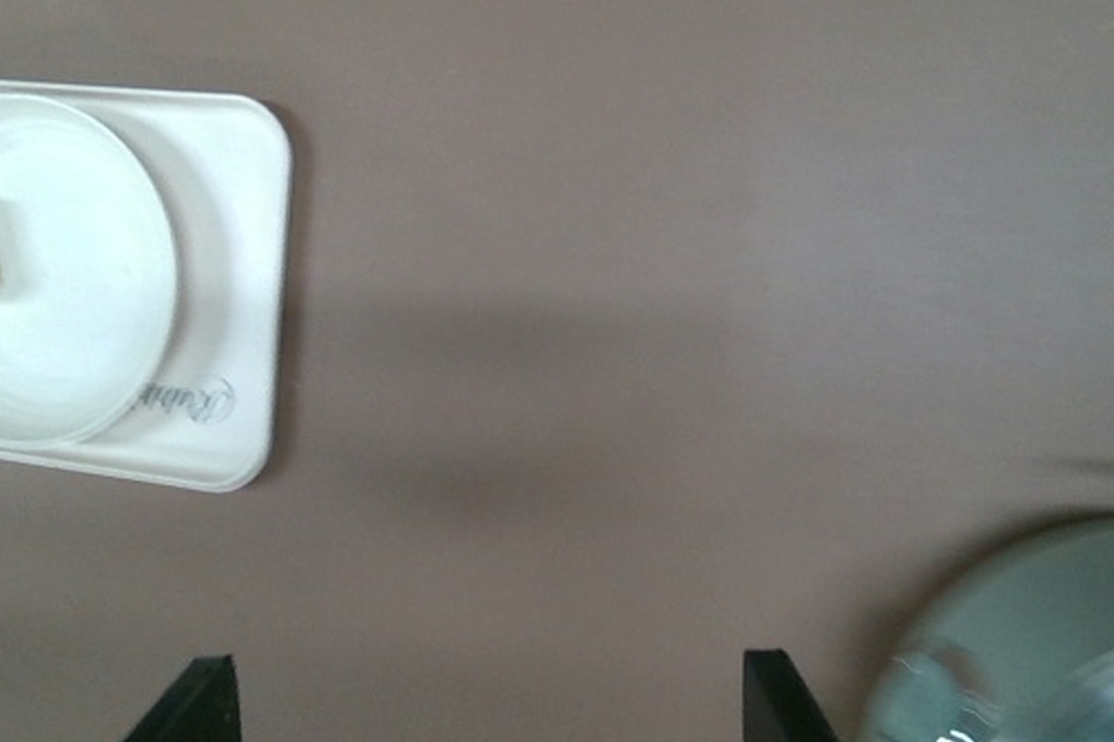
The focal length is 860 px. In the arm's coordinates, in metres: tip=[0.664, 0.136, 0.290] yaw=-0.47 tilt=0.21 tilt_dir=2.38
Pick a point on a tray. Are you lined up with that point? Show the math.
Tray: pixel (235, 308)
Where the gripper would land: (636, 438)
Gap right in the image ≈ -0.225 m
Gap up in the image ≈ 0.071 m
Image right, in the arm's axes = (cos(yaw), sin(yaw)) = (cos(-0.47), sin(-0.47)) = (0.892, -0.453)
Image up, in the arm's axes = (-sin(yaw), cos(yaw)) = (0.453, 0.892)
Move = gap right × image right + gap up × image up = -0.225 × (0.892, -0.453) + 0.071 × (0.453, 0.892) = (-0.169, 0.165) m
Target = tip + move = (0.664, 0.136) + (-0.169, 0.165) = (0.495, 0.301) m
Distance to move = √((-0.169)² + 0.165²) = 0.236 m
Lined up (within 0.02 m)? 0.236 ≥ 0.02, so no
